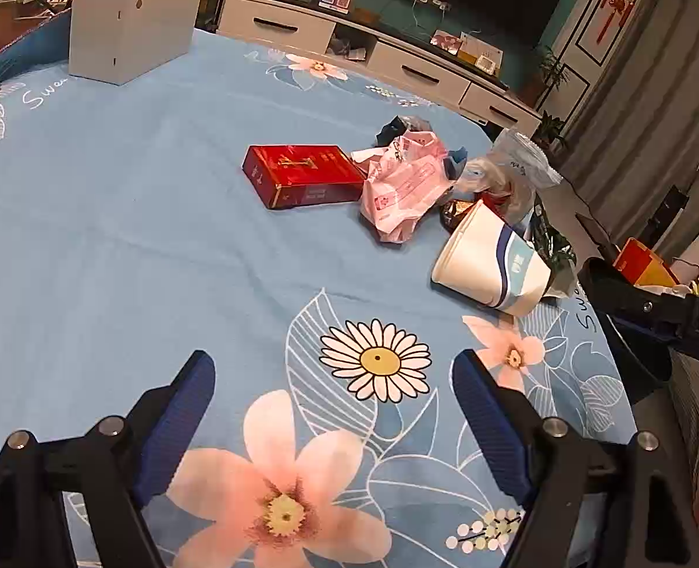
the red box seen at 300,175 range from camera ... 26.2cm.
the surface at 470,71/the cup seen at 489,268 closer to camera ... The cup seen at 489,268.
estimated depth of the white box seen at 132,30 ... 26.5cm.
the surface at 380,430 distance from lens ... 18.1cm.
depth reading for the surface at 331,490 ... 15.1cm.
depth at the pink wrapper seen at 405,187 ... 28.3cm.
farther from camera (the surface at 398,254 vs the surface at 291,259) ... The surface at 398,254.
